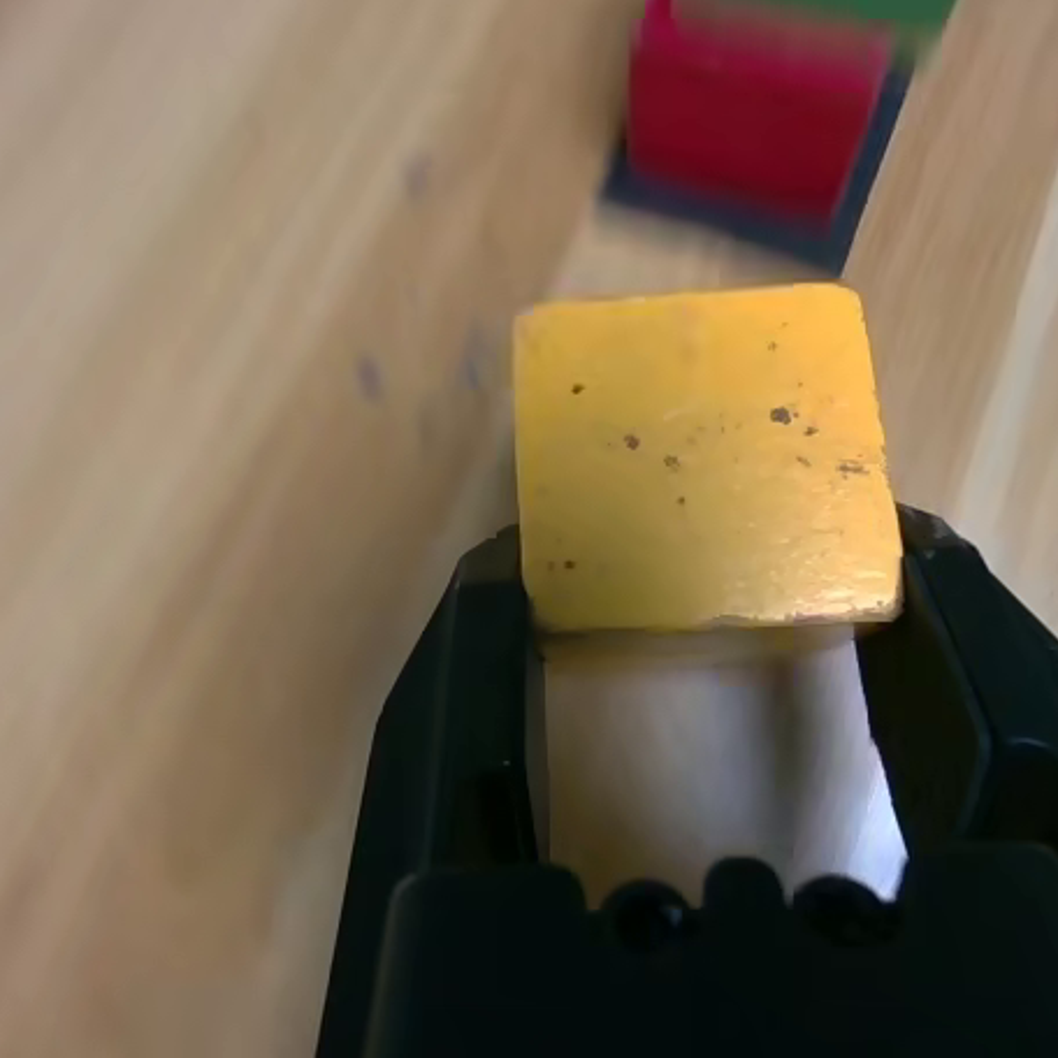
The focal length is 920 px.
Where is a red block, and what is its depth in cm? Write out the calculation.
Pixel: (743, 117)
Endpoints: (635, 56), (862, 139)
Apparent span = √((862 - 635)² + (139 - 56)²) = 242 px
Actual span ≈ 4.1 cm
Distance = focal length × actual span / apparent span = 920 × 4.1 / 242 = 15.6 cm
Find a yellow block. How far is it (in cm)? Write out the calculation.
Pixel: (701, 441)
Endpoints: (519, 474), (882, 450)
Apparent span = √((882 - 519)² + (474 - 450)²) = 364 px
Actual span ≈ 4.3 cm
Distance = focal length × actual span / apparent span = 920 × 4.3 / 364 = 10.9 cm
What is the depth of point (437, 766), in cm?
8.4
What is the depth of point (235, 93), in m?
0.194
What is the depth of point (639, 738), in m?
0.154
